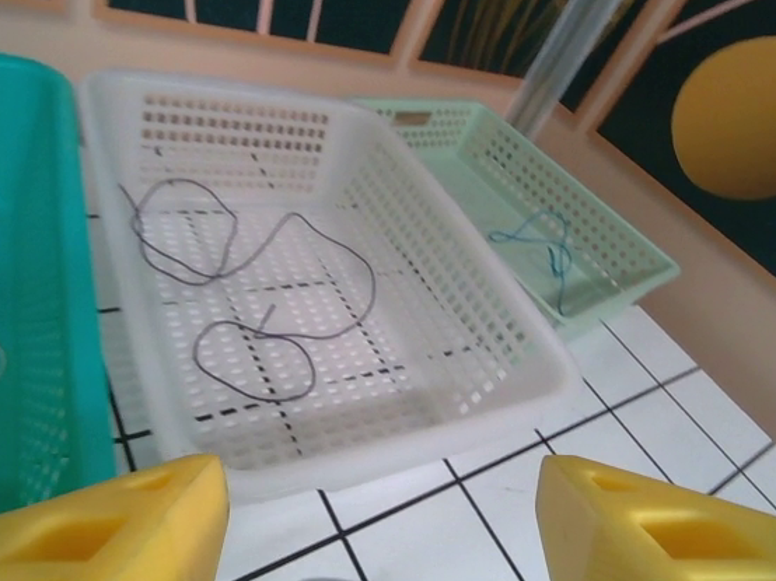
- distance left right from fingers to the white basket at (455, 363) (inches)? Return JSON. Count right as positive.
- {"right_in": 2.4}
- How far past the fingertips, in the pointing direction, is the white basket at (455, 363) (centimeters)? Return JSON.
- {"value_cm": 29.7}
